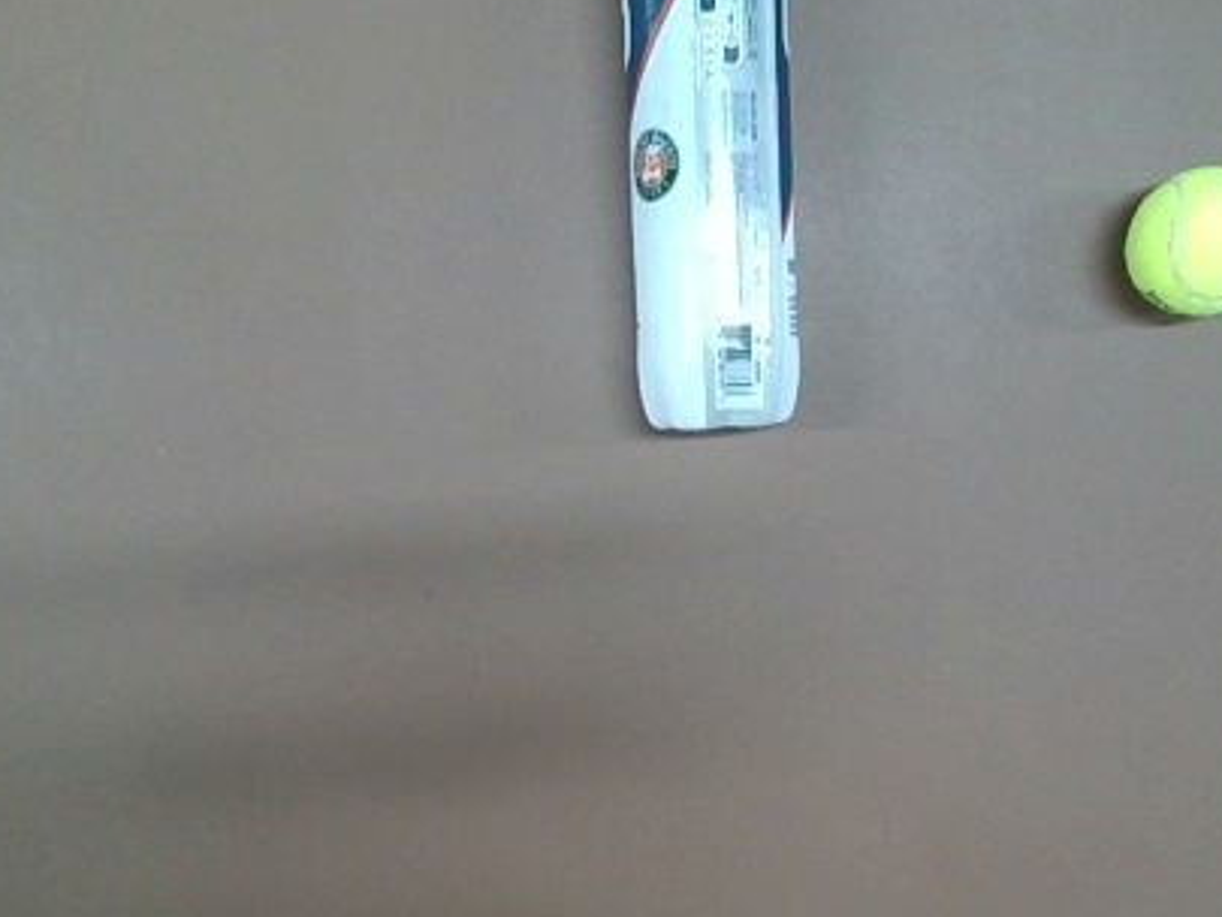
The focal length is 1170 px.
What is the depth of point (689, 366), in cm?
52.3
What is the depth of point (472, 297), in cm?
58.2
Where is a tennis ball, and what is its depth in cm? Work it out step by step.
Position in the image: (1211, 227)
Endpoints: (1205, 167), (1205, 315)
Size in the image = 315 - 167 = 148 px
Actual size: about 6.5 cm
Distance = focal length * actual size / size in the image = 1170 * 6.5 / 148 = 51.4 cm
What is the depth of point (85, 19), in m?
0.56
